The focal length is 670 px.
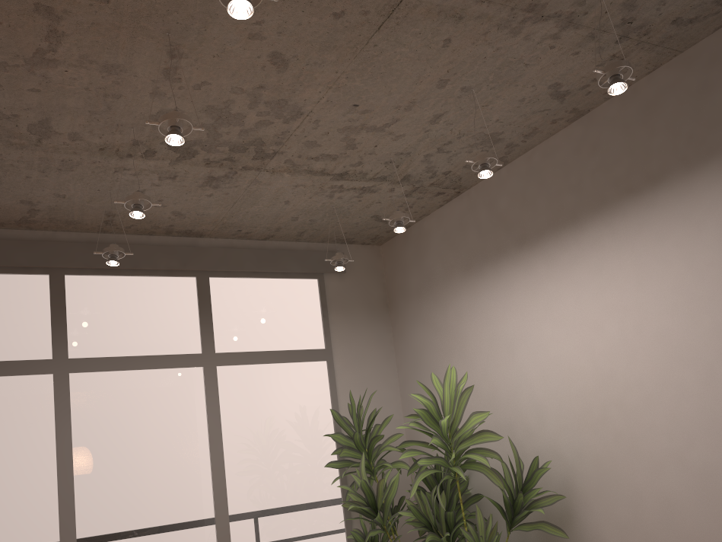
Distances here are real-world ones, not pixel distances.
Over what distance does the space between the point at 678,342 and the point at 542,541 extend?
161 cm

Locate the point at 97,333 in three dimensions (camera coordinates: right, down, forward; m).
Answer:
(-1.84, 0.44, 4.63)

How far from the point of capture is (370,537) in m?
4.63

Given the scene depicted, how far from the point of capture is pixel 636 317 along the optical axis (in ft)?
11.8

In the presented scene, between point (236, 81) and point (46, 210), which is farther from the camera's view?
point (46, 210)

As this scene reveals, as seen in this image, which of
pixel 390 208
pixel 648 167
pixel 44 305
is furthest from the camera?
pixel 390 208

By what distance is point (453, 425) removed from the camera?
12.8ft

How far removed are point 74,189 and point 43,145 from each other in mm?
584

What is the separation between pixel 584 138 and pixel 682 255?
96 cm

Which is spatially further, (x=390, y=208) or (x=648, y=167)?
(x=390, y=208)

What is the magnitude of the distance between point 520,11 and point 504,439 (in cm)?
271

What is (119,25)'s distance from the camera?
2711mm

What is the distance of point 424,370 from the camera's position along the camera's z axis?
5.33m

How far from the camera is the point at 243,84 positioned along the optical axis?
10.6 feet

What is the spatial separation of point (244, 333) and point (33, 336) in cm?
148

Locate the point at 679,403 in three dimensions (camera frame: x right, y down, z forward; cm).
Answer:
(160, 67, 336)

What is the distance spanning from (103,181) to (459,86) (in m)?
2.14

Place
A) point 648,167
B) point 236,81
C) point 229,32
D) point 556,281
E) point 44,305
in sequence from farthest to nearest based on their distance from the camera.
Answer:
point 44,305, point 556,281, point 648,167, point 236,81, point 229,32

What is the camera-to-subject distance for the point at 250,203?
4659 mm

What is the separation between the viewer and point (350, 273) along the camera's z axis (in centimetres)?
575

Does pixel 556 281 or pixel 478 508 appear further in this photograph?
pixel 556 281

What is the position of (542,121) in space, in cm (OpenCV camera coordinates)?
(105, -86, 399)

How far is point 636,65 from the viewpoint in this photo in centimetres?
351
